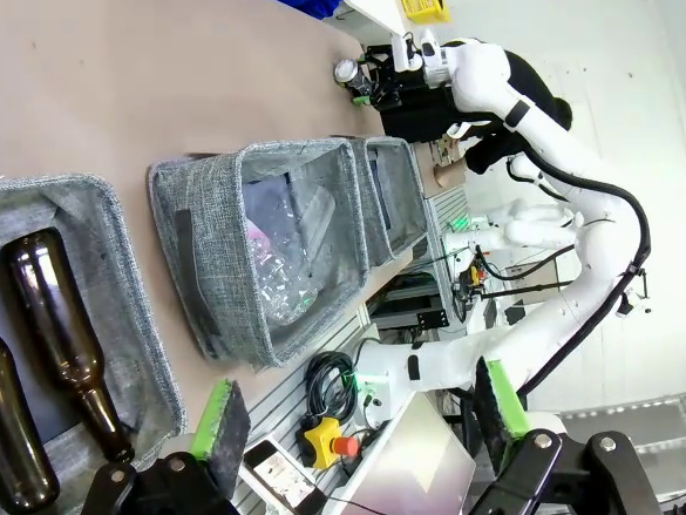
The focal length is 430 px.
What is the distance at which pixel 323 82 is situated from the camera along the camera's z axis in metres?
0.799

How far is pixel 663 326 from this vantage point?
296.2cm

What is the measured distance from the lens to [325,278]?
64.7 cm

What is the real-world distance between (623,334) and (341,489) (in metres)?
3.440

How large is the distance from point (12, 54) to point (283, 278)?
43.1 cm

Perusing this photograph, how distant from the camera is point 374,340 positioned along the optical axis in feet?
3.521

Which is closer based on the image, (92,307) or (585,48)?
(92,307)

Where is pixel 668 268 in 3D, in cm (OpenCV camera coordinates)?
(274.1, 7.0, 284.2)

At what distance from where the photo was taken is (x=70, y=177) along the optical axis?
251mm

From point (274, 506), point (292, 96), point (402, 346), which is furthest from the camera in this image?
point (402, 346)

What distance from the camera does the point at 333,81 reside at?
33.10 inches

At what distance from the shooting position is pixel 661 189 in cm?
274.0

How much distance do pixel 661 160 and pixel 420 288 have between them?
2413 millimetres

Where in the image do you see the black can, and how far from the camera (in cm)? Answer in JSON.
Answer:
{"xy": [348, 70], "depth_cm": 83.0}

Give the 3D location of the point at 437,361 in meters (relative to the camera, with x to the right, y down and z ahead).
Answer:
(0.207, 0.227, 0.894)

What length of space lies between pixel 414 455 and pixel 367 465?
20.4cm

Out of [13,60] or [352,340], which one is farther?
[352,340]

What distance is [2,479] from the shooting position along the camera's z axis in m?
0.185
